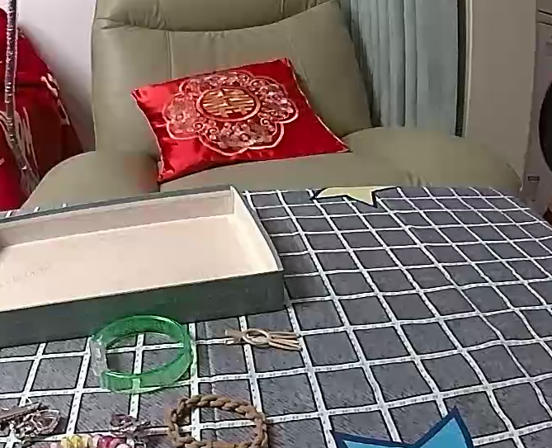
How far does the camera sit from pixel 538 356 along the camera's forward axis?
345 mm

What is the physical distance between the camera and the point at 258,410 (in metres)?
0.296

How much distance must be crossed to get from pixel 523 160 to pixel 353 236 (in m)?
1.189

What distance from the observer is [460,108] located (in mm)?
1362

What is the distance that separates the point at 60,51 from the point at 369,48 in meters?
1.075

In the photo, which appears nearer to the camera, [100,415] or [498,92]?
[100,415]

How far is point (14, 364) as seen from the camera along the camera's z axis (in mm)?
331

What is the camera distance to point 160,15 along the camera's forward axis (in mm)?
1350

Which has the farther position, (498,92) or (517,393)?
(498,92)

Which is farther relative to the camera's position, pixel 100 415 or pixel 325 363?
pixel 325 363

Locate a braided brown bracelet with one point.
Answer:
[218,422]

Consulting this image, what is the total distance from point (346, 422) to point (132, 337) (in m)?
0.176

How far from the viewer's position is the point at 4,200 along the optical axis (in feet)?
3.131

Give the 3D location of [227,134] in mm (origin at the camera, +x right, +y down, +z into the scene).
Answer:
(-101, -196, 1091)

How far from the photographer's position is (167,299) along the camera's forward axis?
1.205 feet

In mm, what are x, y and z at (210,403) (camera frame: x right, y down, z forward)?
(-39, 111, 298)

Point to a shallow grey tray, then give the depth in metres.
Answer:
[113,313], 0.360 metres

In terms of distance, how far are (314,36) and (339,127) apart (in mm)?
286

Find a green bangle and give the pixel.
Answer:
[143,353]

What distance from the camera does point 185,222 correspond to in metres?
0.559
